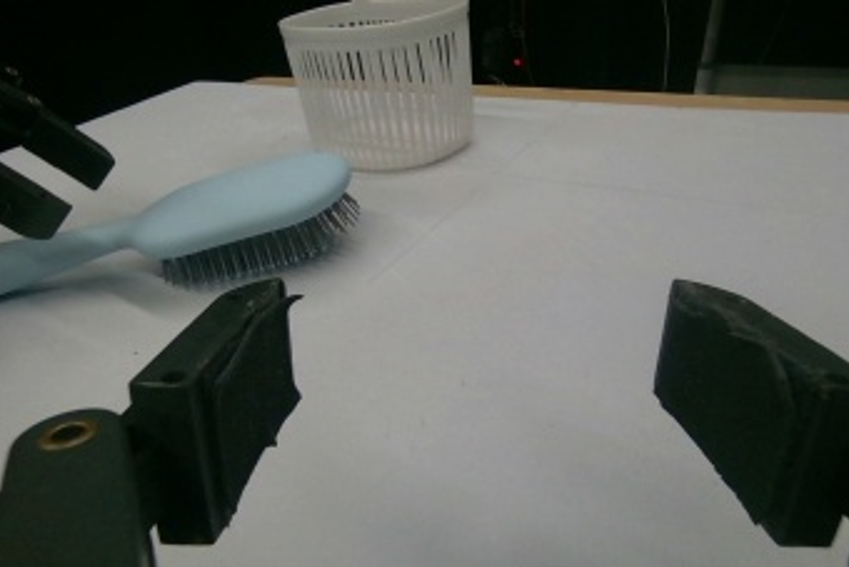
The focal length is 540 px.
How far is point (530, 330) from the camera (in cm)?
22.1
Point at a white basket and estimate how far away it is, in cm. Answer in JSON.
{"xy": [378, 53], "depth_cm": 32.2}
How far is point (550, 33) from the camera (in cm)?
174.1
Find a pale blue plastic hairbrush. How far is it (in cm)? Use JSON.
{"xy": [250, 221], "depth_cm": 25.3}
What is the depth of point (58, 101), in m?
1.077
